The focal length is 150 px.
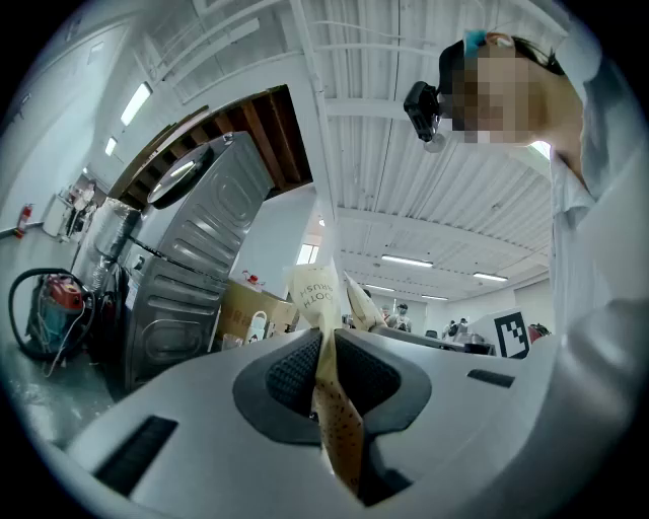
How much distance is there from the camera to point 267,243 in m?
1.893

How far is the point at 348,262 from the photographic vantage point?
16.215 feet

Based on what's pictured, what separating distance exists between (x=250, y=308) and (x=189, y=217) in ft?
2.422

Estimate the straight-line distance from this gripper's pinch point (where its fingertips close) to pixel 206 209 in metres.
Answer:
0.856

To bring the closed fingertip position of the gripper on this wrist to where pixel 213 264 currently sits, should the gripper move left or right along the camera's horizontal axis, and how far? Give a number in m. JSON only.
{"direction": "left", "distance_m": 0.643}

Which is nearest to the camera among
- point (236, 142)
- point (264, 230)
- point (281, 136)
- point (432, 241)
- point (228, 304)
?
point (236, 142)

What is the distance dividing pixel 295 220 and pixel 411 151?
1.638 metres

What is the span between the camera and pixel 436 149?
102.2 cm

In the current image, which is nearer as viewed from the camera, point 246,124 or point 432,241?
point 246,124

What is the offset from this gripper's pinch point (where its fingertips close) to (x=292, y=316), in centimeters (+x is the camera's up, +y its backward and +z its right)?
(-51.7, -126.0, -32.2)

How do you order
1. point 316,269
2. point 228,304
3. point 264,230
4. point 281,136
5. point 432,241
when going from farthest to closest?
point 432,241 → point 264,230 → point 281,136 → point 228,304 → point 316,269

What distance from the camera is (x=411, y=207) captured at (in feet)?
7.286

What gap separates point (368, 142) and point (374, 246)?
263.6 centimetres

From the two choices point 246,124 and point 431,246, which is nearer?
point 246,124

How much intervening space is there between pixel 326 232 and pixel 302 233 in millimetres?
1070

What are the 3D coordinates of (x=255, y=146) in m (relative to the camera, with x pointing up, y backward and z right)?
(0.719, -0.820, -0.462)

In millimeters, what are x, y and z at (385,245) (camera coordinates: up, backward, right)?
(257, -3543, 1444)

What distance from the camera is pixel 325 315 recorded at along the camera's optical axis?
0.370 ft

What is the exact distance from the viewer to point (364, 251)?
4.193m

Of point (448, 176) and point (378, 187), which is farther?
point (378, 187)

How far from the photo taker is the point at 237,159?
2.405 feet

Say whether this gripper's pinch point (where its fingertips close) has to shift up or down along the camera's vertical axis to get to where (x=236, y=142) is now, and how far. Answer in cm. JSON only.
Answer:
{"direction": "up", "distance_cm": 70.6}

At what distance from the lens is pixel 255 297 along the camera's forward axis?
1049 millimetres

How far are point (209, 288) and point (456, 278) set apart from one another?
5806 mm

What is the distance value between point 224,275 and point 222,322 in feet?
1.511

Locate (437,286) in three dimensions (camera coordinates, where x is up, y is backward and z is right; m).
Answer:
(-1.096, -4.821, 4.076)

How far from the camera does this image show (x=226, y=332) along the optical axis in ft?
3.205
